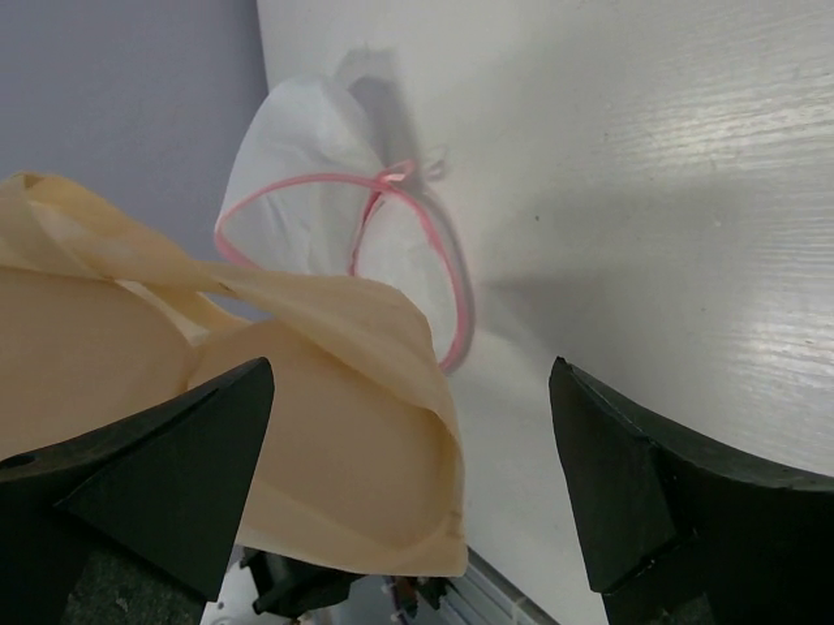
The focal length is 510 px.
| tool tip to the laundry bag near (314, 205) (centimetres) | 32.9 |
